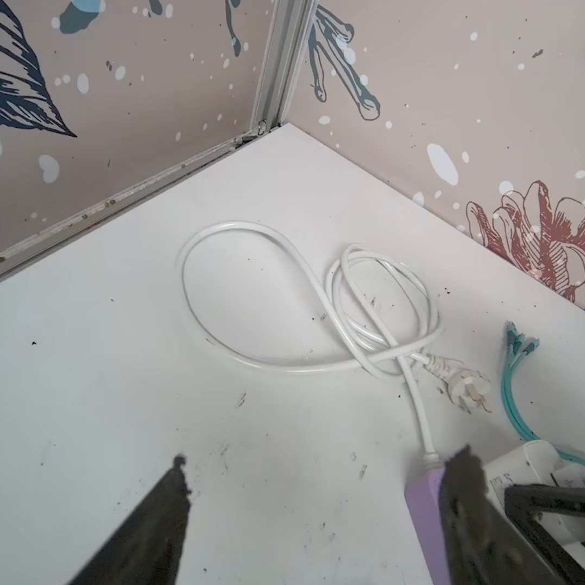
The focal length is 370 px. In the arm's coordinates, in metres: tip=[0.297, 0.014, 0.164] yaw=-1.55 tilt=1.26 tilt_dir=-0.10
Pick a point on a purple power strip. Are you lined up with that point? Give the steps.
Purple power strip: pixel (423, 489)
Where the gripper would land, going straight down: (213, 575)
Offset right in the image ≈ 0.129 m
Offset up in the image ≈ 0.043 m
Image right, in the arm's axes = (cos(yaw), sin(yaw)) = (cos(-1.55), sin(-1.55)) = (0.021, -1.000)
Image up, in the arm's axes = (-sin(yaw), cos(yaw)) = (1.000, 0.021)
Move = offset right · image right + offset up · image up = 0.129 · (0.021, -1.000) + 0.043 · (1.000, 0.021) = (0.046, -0.128) m
Target = tip + move = (0.297, 0.014) + (0.046, -0.128) = (0.343, -0.114) m
Length of the move = √(0.046² + (-0.128)²) = 0.136 m
Lined up (within 0.02 m)? 0.136 ≥ 0.02, so no
